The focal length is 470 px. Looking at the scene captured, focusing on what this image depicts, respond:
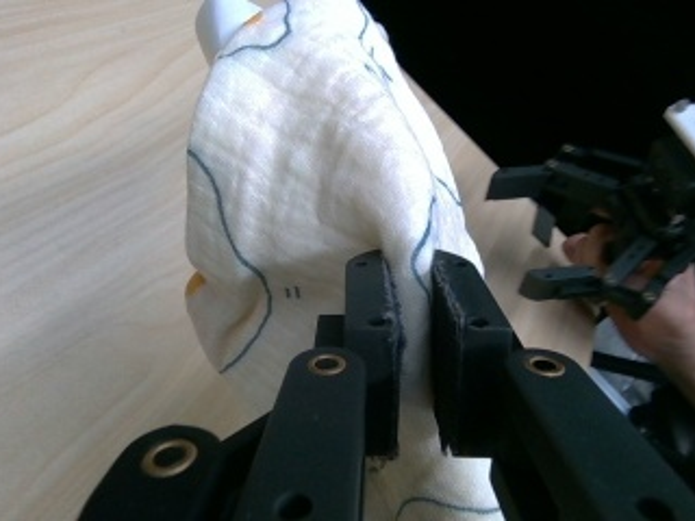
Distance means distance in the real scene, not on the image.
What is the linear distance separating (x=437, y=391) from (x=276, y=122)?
2.56 inches

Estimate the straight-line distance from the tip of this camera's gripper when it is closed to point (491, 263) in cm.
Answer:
26.5

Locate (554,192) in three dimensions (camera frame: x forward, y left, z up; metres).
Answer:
(0.319, -0.143, 0.047)

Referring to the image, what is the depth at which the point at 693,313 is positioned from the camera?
0.320 metres

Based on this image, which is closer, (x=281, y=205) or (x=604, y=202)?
(x=281, y=205)

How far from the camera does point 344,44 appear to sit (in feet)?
0.353

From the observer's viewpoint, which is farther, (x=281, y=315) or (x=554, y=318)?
(x=554, y=318)

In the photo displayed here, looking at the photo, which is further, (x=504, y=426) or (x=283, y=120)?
(x=283, y=120)

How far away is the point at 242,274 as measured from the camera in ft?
0.380

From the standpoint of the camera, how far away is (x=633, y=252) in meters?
0.273

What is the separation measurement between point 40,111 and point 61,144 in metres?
0.020

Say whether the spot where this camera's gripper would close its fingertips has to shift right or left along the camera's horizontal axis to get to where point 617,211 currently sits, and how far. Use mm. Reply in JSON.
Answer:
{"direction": "right", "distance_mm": 163}

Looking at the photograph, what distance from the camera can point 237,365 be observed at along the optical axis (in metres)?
0.135

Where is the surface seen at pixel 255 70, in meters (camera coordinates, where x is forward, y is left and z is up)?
(0.103, 0.020, 0.041)

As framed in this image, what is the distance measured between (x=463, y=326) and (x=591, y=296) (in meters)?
0.244

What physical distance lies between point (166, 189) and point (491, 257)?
0.785 feet

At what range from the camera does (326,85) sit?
0.101 m

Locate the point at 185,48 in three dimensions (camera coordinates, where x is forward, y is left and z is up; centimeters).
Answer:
(30.5, 10.4, 13.6)

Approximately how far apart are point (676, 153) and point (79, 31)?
353 millimetres

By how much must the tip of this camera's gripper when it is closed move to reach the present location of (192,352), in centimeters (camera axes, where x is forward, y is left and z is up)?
(10.2, 8.4, -3.4)

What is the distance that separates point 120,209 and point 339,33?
16.4 cm

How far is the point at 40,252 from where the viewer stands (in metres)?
0.203

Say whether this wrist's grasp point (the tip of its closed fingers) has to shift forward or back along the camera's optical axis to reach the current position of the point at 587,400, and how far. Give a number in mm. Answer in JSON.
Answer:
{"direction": "back", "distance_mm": 52}

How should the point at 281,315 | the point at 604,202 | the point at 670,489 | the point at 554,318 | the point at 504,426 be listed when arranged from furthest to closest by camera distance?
the point at 554,318
the point at 604,202
the point at 281,315
the point at 504,426
the point at 670,489

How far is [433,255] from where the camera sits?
0.314 ft

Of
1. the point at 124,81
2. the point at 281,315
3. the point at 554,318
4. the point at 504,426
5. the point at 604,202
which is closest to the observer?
the point at 504,426

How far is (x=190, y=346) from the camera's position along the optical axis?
8.50 inches
